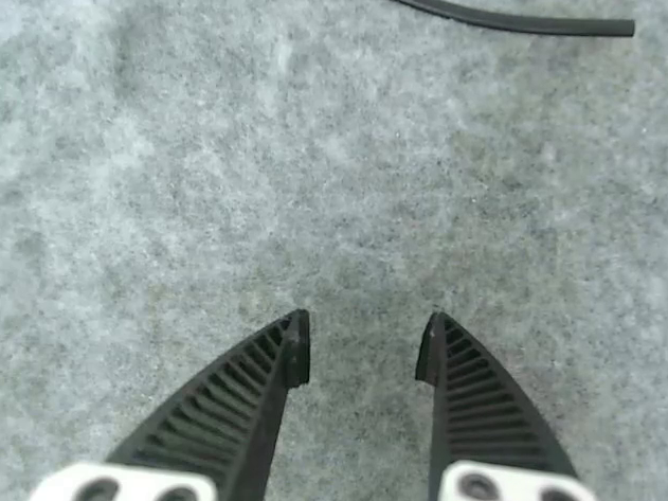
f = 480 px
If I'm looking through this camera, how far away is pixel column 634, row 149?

About 14.0 cm.

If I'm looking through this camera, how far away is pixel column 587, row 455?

About 13.4 cm.

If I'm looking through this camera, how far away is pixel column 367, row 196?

About 14.0 cm.

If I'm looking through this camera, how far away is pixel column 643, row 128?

About 14.0 cm.

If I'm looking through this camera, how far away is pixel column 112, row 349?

About 13.5 cm.

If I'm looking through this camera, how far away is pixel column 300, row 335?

About 11.4 cm.

